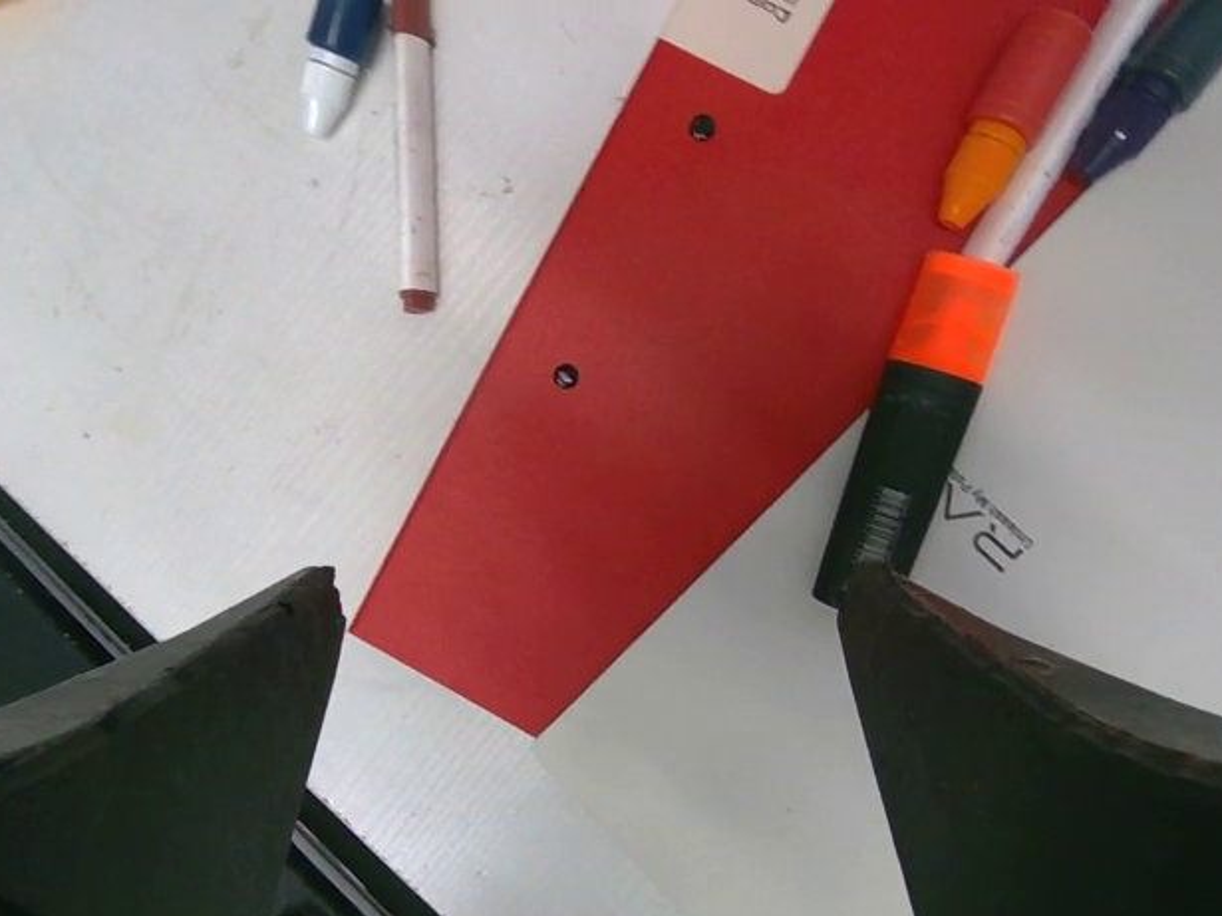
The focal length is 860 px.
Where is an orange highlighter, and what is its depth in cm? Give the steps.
Position in the image: (1026, 80)
Edge pixels: (975, 100), (1034, 134)
Size in the image = √((1034 - 975)² + (134 - 100)²) = 68 px
Real size ≈ 1.8 cm
Distance = focal length × real size / size in the image = 860 × 1.8 / 68 = 22.8 cm
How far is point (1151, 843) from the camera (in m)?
0.07
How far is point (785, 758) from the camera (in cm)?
26.6
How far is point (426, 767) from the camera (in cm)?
30.6
